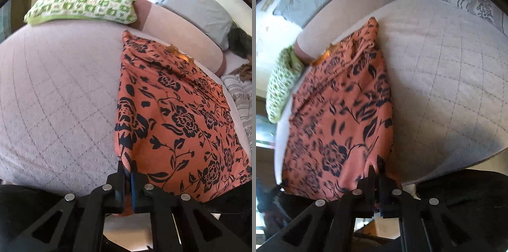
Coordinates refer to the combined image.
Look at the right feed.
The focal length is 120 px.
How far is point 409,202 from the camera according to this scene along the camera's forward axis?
0.209 ft

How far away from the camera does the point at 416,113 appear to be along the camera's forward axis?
0.16m

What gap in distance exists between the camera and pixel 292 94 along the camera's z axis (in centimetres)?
61.2

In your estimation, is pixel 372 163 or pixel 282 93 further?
pixel 282 93

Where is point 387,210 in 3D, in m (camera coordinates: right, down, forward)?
(0.004, 0.054, 0.063)

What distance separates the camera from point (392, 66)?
204mm

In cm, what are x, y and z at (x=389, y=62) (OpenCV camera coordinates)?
(1.6, -12.5, 21.1)

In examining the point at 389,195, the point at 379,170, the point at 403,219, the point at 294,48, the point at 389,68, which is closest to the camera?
the point at 403,219

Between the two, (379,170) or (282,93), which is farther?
(282,93)

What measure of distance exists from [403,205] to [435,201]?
2.3 cm

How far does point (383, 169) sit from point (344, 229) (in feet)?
0.24

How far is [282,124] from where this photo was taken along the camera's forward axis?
0.63 metres

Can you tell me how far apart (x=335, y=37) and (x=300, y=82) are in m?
0.35

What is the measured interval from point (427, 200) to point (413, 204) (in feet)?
0.04

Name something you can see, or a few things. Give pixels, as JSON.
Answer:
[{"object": "bare quilted mattress", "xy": [460, 93]}]

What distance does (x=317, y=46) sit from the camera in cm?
53.1

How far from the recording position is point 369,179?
0.09 m

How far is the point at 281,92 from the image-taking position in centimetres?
58.1
